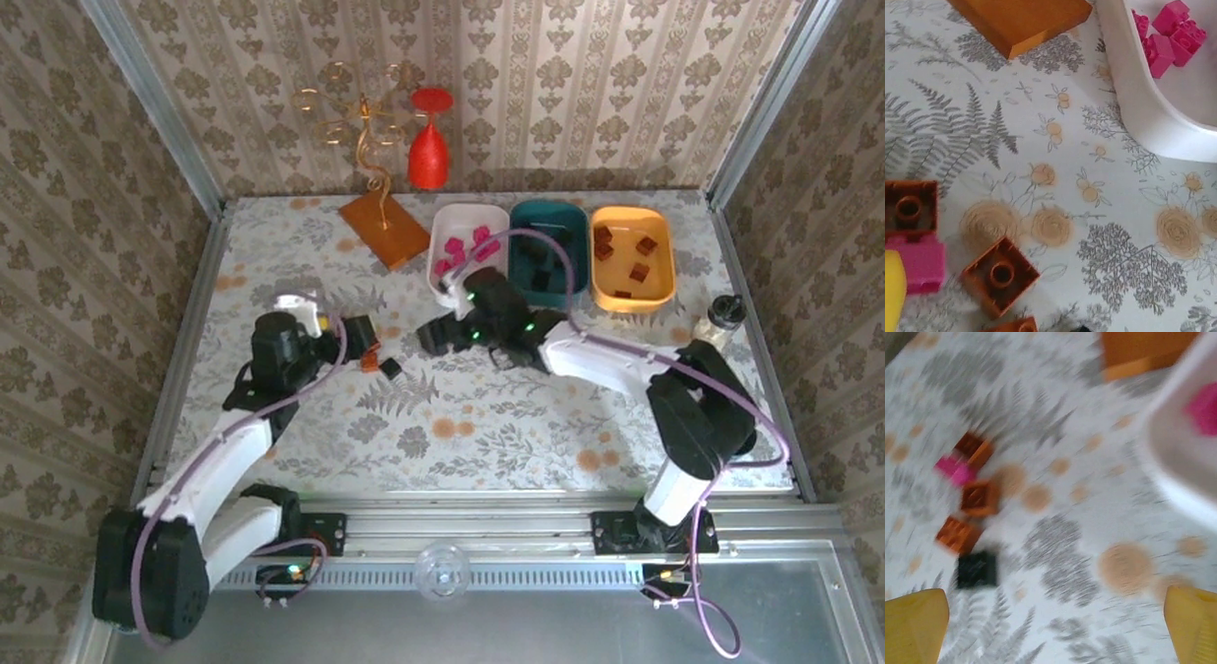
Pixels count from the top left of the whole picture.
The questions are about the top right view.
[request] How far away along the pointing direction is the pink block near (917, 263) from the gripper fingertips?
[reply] 7.3 cm
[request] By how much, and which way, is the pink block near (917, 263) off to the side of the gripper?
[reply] left: 8.0 cm
